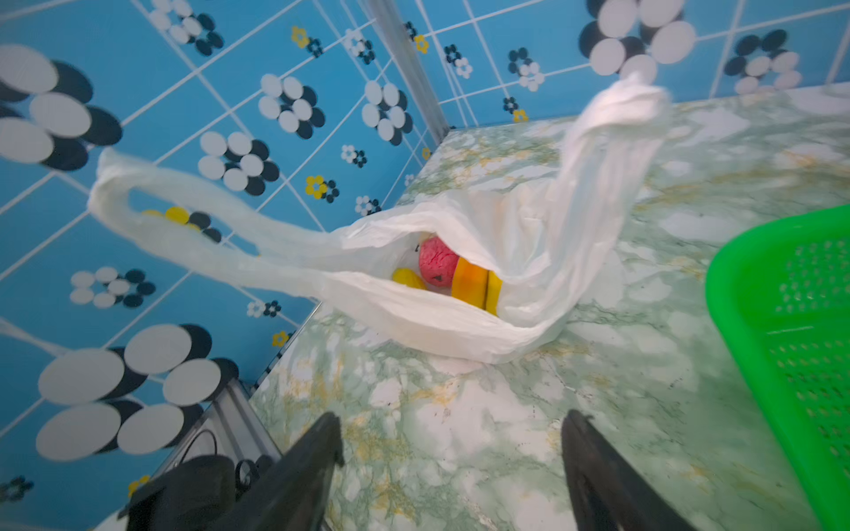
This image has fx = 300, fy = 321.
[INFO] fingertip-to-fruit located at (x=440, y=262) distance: 13.2 inches
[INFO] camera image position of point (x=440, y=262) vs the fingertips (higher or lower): higher
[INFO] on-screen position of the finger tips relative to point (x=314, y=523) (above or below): above
